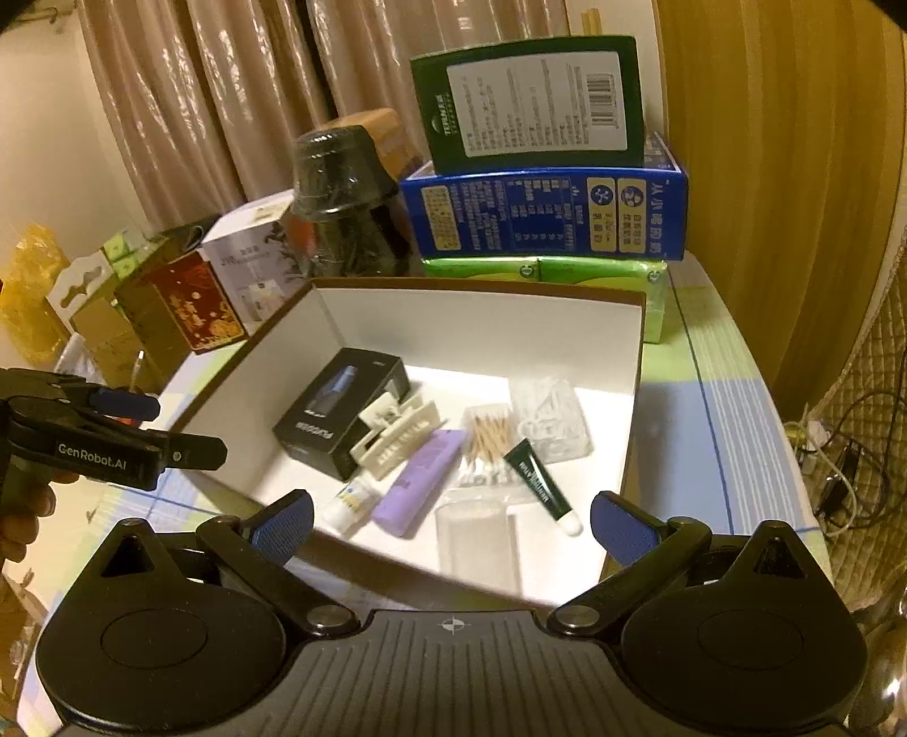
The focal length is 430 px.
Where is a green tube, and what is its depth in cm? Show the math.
Pixel: (524, 461)
Edges: (514, 446), (573, 536)
Size in pixels = √((573 − 514)² + (536 − 446)²) = 108 px
Physical size ≈ 8.5 cm
Distance = focal length × physical size / size in pixels = 430 × 8.5 / 108 = 33.8 cm
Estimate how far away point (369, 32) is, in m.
0.997
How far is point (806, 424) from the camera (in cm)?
61.0
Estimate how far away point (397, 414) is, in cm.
36.9
